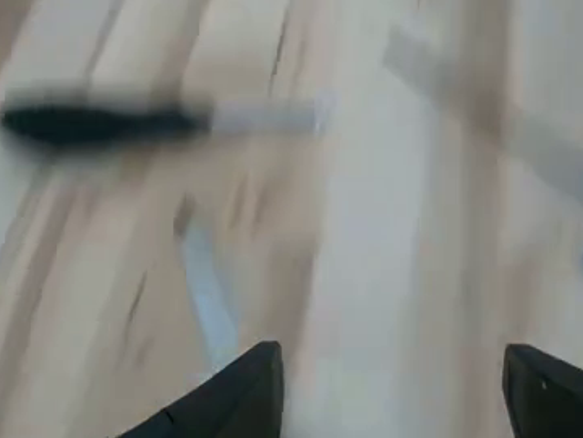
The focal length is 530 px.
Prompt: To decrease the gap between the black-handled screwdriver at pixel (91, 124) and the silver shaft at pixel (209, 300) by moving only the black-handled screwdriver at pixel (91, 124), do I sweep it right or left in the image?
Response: right

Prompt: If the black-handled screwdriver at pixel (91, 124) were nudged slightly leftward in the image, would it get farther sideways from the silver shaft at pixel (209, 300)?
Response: yes

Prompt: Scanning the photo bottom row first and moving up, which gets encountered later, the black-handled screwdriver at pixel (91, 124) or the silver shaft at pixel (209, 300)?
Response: the black-handled screwdriver

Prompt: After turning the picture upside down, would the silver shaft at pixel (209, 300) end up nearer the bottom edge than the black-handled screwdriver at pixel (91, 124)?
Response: no

